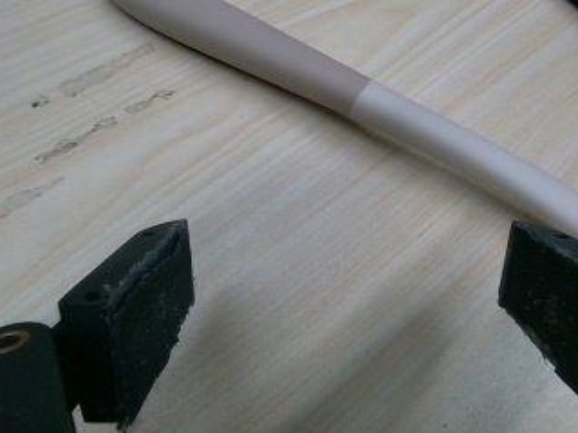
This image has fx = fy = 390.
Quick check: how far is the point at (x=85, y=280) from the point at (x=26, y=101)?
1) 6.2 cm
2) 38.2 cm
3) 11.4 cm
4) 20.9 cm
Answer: 3)
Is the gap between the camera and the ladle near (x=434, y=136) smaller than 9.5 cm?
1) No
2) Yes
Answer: 1)
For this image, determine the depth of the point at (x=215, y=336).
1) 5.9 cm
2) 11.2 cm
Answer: 2)
